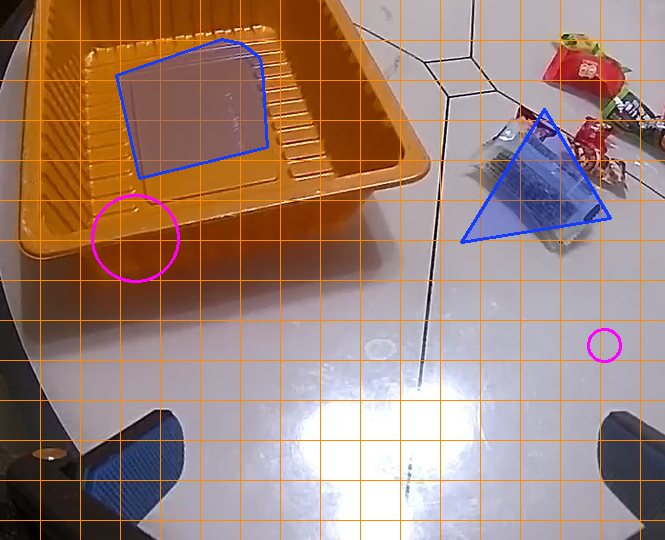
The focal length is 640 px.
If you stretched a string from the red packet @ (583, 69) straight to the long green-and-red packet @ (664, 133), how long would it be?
88 mm.
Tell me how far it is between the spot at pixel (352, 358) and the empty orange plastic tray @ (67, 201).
184 mm.
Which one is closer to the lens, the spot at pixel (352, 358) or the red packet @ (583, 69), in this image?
The spot at pixel (352, 358).
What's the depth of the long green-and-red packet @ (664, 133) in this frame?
451 mm.
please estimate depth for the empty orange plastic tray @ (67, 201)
340 mm.
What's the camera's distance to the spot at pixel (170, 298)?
354 mm.
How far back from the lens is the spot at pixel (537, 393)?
339 mm.
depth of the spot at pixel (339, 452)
312 mm.
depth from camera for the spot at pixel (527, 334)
361 mm.
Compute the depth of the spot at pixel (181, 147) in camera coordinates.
416 mm.
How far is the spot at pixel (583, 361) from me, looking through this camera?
353 mm.
